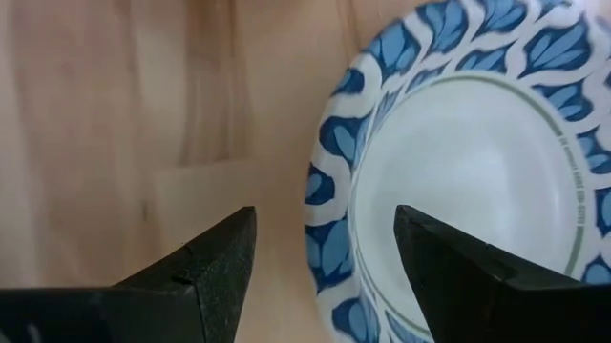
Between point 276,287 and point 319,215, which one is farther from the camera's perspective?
point 276,287

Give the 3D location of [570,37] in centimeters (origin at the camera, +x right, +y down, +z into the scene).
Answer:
(11.3, -5.7, 13.1)

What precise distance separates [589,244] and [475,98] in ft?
0.31

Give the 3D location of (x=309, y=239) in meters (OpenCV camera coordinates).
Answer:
(0.002, 0.021, 0.096)

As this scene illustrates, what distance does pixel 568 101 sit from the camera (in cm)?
14.9

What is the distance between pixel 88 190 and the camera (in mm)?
119

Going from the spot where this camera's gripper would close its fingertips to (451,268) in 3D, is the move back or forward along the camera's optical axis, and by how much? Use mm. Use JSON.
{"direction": "back", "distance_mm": 33}

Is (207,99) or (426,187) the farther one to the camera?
(426,187)

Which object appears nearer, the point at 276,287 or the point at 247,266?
the point at 247,266

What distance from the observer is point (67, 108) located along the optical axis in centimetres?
11.9

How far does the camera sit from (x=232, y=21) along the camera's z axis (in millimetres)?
136

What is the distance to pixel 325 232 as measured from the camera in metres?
0.10

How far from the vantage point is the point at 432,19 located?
0.11 metres

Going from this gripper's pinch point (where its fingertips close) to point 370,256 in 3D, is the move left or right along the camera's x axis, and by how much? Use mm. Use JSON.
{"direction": "right", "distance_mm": 21}

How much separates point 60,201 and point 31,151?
0.84 inches

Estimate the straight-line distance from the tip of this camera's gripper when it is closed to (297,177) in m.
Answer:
0.04

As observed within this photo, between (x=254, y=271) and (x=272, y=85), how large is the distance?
81 mm

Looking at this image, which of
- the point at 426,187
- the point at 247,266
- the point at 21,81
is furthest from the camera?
the point at 426,187

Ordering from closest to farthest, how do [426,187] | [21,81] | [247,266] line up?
[247,266], [21,81], [426,187]

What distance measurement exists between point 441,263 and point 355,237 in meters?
0.07

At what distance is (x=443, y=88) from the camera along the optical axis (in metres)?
0.15

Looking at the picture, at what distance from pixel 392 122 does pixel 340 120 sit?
60mm

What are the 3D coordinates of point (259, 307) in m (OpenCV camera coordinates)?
(-0.019, 0.058, 0.132)

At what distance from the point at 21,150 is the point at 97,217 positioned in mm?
36

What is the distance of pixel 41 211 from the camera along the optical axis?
0.12 meters

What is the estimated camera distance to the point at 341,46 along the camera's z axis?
148 mm

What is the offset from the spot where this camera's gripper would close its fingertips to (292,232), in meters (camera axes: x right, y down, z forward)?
(-0.016, 0.008, 0.028)
